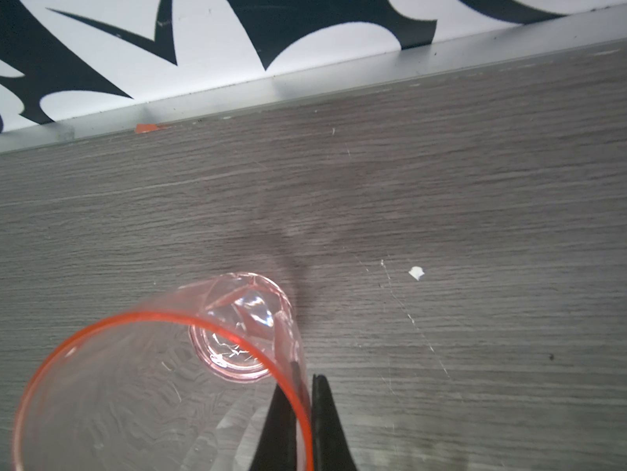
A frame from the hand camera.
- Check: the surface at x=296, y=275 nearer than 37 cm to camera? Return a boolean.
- True
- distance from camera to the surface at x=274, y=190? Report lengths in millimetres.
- About 179 mm
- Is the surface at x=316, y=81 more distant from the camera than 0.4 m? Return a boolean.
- False
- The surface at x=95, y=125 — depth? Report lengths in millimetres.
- About 238 mm
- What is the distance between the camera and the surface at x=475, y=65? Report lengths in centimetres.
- About 16.6 cm
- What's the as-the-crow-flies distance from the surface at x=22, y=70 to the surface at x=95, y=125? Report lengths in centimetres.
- About 5.1 cm
